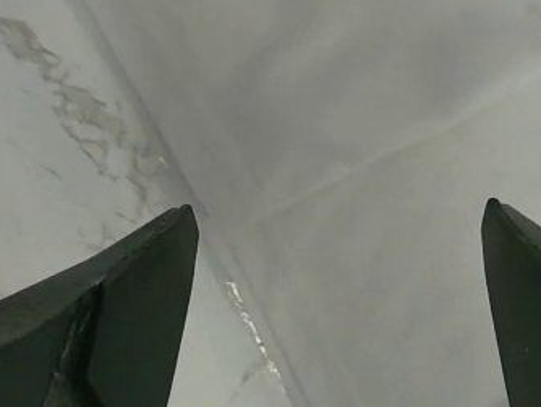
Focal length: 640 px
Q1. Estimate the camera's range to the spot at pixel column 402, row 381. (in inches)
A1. Looks like 10.2 in.

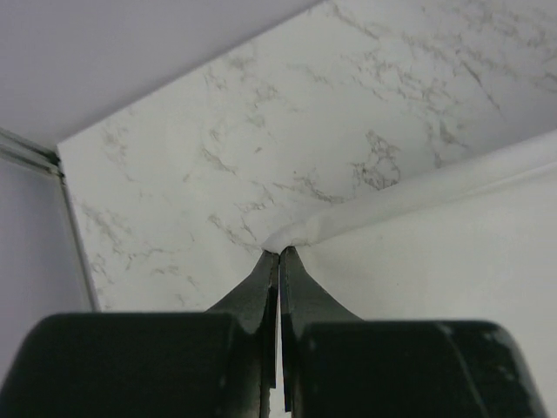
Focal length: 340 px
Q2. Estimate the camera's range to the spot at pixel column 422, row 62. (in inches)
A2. Looks like 18.0 in.

